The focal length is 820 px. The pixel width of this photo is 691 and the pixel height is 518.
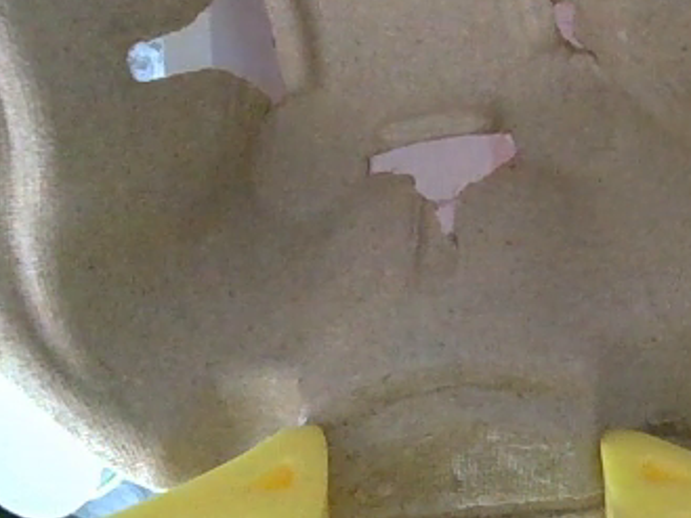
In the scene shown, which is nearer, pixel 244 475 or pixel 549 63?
pixel 244 475

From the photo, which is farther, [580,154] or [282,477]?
[580,154]

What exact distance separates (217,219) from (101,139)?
0.068ft

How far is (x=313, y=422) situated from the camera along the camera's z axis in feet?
0.311

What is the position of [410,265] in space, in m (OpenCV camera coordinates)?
(0.008, 0.001, 0.105)

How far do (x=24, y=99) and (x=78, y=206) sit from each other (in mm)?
13

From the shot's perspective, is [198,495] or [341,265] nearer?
[198,495]

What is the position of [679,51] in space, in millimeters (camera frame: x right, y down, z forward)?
(37, -23, 86)

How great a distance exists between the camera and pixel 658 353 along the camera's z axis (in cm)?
9.1

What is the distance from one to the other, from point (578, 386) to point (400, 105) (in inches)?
1.82

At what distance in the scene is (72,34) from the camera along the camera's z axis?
0.308 feet

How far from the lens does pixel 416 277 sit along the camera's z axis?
0.339ft

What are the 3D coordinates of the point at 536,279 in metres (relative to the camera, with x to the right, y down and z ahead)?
(0.023, 0.003, 0.099)

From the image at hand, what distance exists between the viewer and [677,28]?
8.4cm

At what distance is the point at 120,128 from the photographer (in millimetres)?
99

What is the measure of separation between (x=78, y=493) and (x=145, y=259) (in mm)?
275

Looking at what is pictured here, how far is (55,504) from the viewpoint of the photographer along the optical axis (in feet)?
1.181

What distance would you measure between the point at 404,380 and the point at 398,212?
0.089 ft

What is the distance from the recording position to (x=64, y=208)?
0.094 meters

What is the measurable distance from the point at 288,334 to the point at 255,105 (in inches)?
1.26

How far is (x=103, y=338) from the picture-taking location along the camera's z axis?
0.100m
